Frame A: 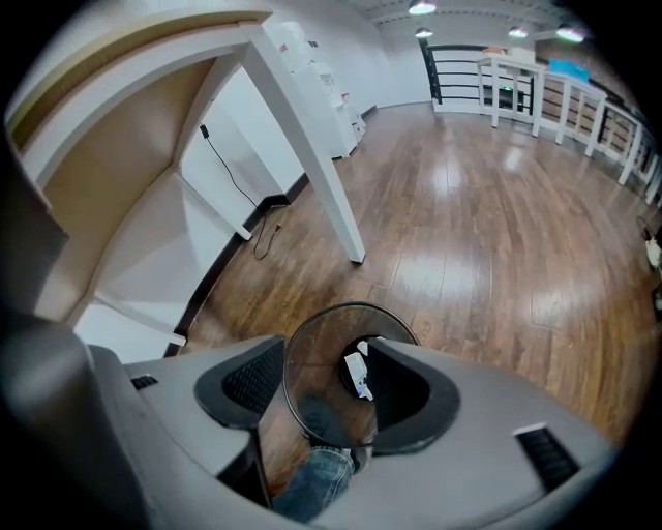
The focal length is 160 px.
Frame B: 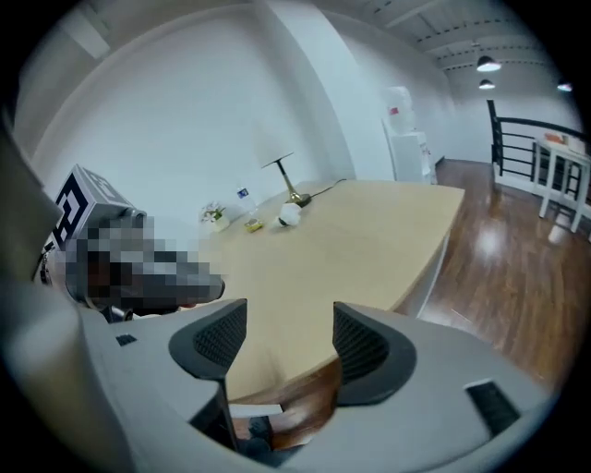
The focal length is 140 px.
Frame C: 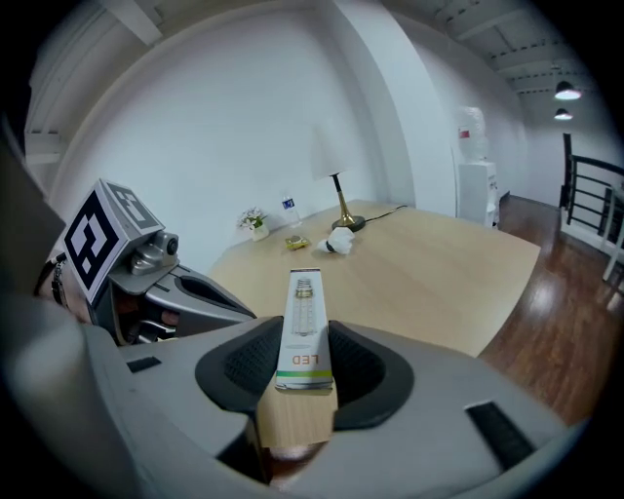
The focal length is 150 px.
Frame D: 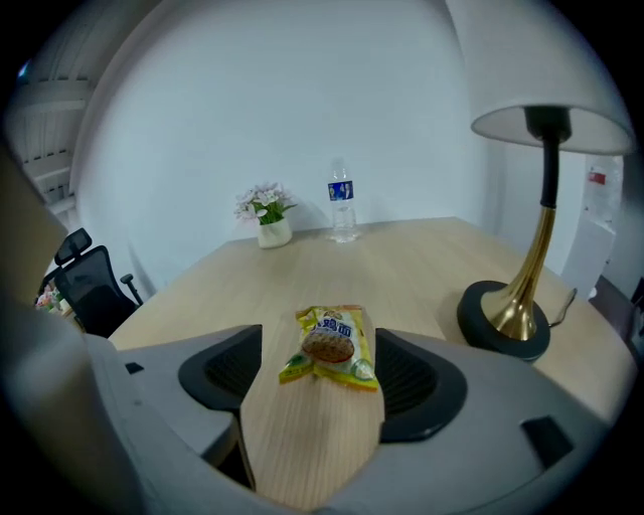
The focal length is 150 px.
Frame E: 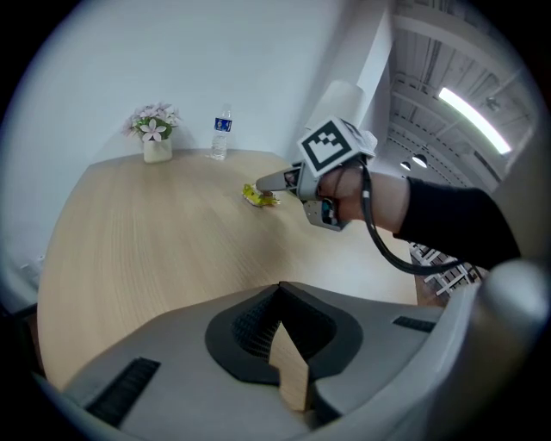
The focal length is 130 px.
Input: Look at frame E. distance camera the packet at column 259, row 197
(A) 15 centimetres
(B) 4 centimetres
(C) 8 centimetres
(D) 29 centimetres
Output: (D)
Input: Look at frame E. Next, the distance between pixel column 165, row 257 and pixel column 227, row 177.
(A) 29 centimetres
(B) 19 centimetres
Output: (A)
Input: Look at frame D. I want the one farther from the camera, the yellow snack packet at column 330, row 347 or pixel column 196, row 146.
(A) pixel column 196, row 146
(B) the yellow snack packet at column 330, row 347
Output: (A)
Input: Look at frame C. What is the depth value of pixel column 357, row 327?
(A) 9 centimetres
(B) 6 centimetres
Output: (A)
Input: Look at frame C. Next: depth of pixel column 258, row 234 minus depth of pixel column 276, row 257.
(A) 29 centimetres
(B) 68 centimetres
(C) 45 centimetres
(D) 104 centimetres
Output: (A)
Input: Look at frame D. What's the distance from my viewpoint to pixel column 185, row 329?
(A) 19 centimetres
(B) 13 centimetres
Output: (A)
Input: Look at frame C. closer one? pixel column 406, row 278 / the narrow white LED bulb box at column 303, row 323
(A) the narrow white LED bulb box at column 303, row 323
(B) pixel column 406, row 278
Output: (A)
